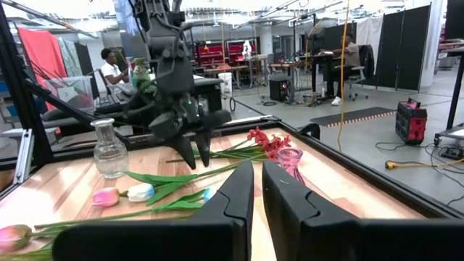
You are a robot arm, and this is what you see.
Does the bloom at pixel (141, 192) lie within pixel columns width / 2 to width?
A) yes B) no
B)

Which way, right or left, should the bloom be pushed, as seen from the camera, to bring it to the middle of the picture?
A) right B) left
A)

